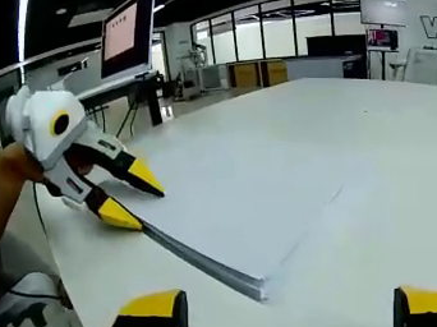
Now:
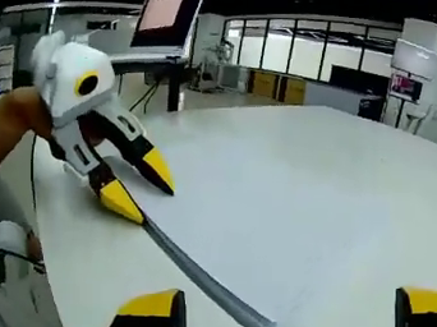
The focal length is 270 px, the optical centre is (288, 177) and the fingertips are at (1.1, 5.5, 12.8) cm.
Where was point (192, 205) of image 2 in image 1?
[183, 202]
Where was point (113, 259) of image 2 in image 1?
[119, 269]
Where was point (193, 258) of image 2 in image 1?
[187, 244]
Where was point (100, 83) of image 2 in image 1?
[71, 118]
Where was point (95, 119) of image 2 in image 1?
[78, 150]
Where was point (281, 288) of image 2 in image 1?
[269, 249]
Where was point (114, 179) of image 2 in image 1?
[107, 197]
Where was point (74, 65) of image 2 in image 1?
[44, 111]
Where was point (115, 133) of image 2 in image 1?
[99, 156]
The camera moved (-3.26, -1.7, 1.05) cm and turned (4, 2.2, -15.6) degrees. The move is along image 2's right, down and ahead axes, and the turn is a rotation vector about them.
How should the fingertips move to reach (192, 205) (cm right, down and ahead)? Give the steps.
Match in image 1: (183, 202)
Lens distortion: too large to triangulate
Estimated depth ≈ 24.6 cm
Right of the camera ≈ -9.2 cm
Down from the camera ≈ 2.7 cm
Offset = (right, down, depth) − fingertips = (-9.2, 2.7, 24.6) − (1.1, 5.5, 12.8) = (-10.3, -2.8, 11.8) cm
Between the fingers? no
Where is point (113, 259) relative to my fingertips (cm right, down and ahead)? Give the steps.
Match in image 1: (119, 269)
Lens distortion: too large to triangulate
Estimated depth ≈ 17.4 cm
Right of the camera ≈ -14.0 cm
Down from the camera ≈ 6.6 cm
Offset = (right, down, depth) − fingertips = (-14.0, 6.6, 17.4) − (1.1, 5.5, 12.8) = (-15.1, 1.1, 4.6) cm
Between the fingers? no
